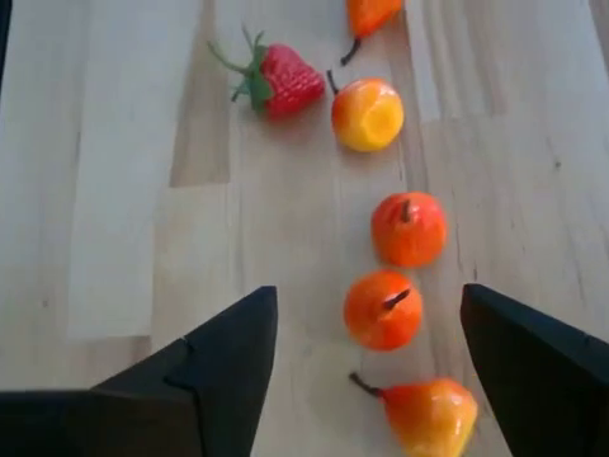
(1) If I'm facing the camera, should I look to my left or right of the pear to find the strawberry @ <286, 78>?
Solution: right
(2) In a horizontally flipped print of this photo, which half, left or right, should you tell a friend to check for the pear?
Solution: left
